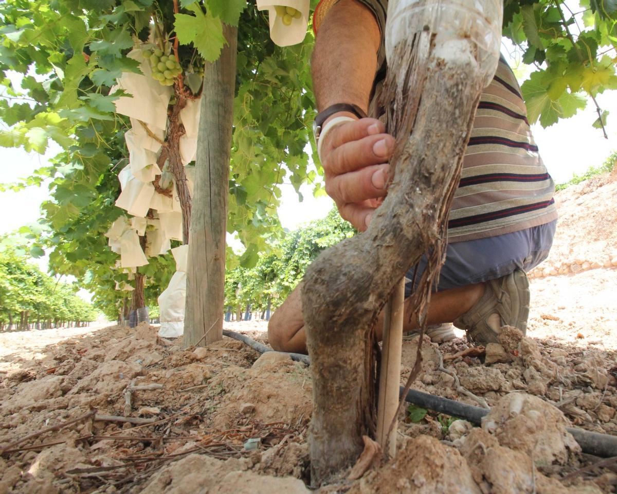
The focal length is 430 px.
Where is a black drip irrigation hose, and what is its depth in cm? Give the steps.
Location: (263, 346)
Edges: (222, 332), (309, 362)
Size in pixels = √((309 - 222)² + (362 - 332)²) = 92 px
True size ≈ 16.5 cm
Depth = focal length · true size / size in pixels = 430 · 16.5 / 92 = 77.1 cm
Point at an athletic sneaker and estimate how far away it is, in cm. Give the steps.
Location: (497, 309)
Edges: (467, 338), (528, 280)
Size in pixels = √((528 - 467)² + (338 - 280)²) = 84 px
True size ≈ 12.7 cm
Depth = focal length · true size / size in pixels = 430 · 12.7 / 84 = 65.0 cm
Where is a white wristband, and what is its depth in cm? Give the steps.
Location: (329, 127)
Edges: (317, 155), (342, 117)
Size in pixels = √((342 - 317)² + (155 - 117)²) = 45 px
True size ≈ 4.5 cm
Depth = focal length · true size / size in pixels = 430 · 4.5 / 45 = 43.0 cm
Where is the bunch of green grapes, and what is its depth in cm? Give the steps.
Location: (163, 67)
Edges: (146, 50), (173, 84)
Size in pixels = √((173 - 146)² + (84 - 50)²) = 43 px
True size ≈ 9.0 cm
Depth = focal length · true size / size in pixels = 430 · 9.0 / 43 = 90.0 cm
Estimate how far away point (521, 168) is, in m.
0.65
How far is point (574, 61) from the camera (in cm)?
60.2
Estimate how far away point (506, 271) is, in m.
0.64
